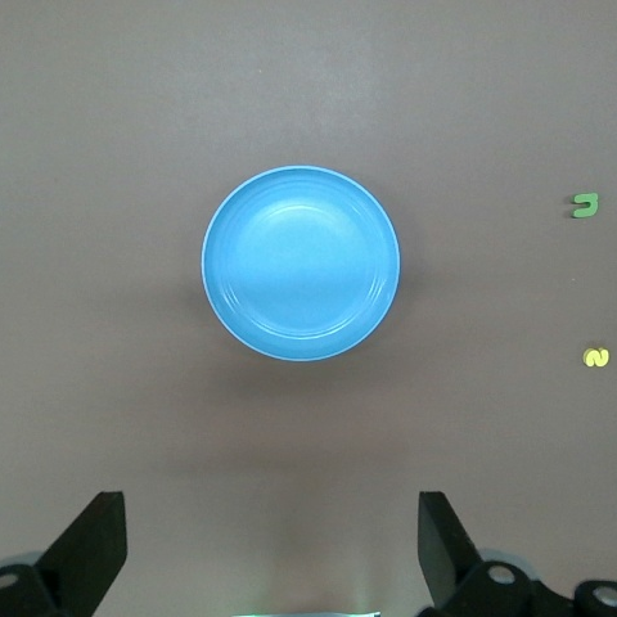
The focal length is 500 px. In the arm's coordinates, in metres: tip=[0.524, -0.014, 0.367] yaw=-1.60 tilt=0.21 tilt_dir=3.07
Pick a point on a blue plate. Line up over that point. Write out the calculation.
Blue plate: at (302, 260)
Going straight down, the gripper lands at: (296, 270)
Error right in the picture ≈ 0.007 m
Error up in the picture ≈ 0.010 m
Picture right, in the arm's axes = (cos(yaw), sin(yaw)) = (cos(-1.60), sin(-1.60)) = (-0.029, -1.000)
Picture up, in the arm's axes = (-sin(yaw), cos(yaw)) = (1.000, -0.029)
Move = error right × picture right + error up × picture up = 0.007 × (-0.029, -1.000) + 0.010 × (1.000, -0.029) = (0.010, -0.007) m
Target = tip + move = (0.524, -0.014) + (0.010, -0.007) = (0.534, -0.021) m
Distance to move = √(0.010² + (-0.007)²) = 0.012 m
Lined up before the move (within 0.02 m)? 0.012 < 0.02, so yes
